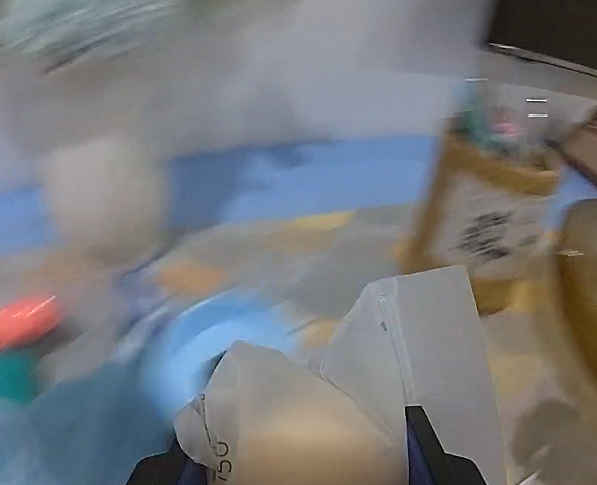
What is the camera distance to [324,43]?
44.7 cm

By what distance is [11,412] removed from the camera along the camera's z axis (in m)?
0.214

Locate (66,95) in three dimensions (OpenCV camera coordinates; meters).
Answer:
(-0.216, -0.143, 0.379)

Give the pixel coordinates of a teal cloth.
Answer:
(68,420)

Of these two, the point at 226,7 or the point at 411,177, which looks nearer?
the point at 226,7

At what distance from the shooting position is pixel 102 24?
0.658 feet

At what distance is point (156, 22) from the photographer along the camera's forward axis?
218mm

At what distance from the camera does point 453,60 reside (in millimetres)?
512

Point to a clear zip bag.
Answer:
(352, 397)

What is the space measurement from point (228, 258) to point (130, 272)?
0.247 ft

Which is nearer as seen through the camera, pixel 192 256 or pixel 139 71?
pixel 192 256

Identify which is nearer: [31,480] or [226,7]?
[31,480]

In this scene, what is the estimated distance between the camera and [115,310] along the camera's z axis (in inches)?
11.56

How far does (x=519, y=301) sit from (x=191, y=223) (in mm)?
283

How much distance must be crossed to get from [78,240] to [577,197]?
57.7 centimetres

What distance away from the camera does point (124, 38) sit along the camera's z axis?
0.213 meters

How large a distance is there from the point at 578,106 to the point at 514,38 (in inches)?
14.26

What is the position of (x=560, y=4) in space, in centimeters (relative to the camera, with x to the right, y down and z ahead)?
(26.6, -25.4, 37.4)

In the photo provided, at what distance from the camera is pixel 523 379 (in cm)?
28.7
